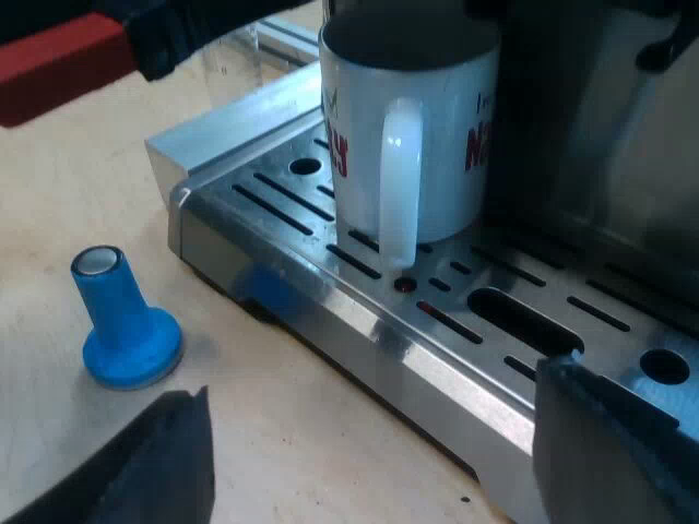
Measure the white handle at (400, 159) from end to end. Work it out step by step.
Actual span ≈ 7.3 cm
Edge pixels: (395, 269), (404, 98)
Apparent span = √((404 − 395)² + (269 − 98)²) = 171 px
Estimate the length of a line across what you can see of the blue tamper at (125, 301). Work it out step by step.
Actual span ≈ 7.3 cm
Edge pixels: (118, 248), (137, 387)
Apparent span = √((137 − 118)² + (387 − 248)²) = 140 px
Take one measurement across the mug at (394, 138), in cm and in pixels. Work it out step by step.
Actual span ≈ 7.6 cm
Edge pixels: (328, 138), (489, 138)
Apparent span = 489 − 328 = 161 px
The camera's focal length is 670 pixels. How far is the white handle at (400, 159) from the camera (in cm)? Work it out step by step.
Depth = focal length × actual span ÷ apparent span = 670 × 7.3 ÷ 171 = 28.6 cm
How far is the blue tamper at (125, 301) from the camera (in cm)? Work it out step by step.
Depth = focal length × actual span ÷ apparent span = 670 × 7.3 ÷ 140 = 34.9 cm
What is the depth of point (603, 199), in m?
0.317
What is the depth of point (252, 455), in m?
0.317
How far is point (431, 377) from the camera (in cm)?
28.2
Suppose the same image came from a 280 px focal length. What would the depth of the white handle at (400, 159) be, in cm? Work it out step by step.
Depth = focal length × actual span ÷ apparent span = 280 × 7.3 ÷ 171 = 12.0 cm
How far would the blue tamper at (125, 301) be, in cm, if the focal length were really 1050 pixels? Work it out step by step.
Depth = focal length × actual span ÷ apparent span = 1050 × 7.3 ÷ 140 = 54.8 cm
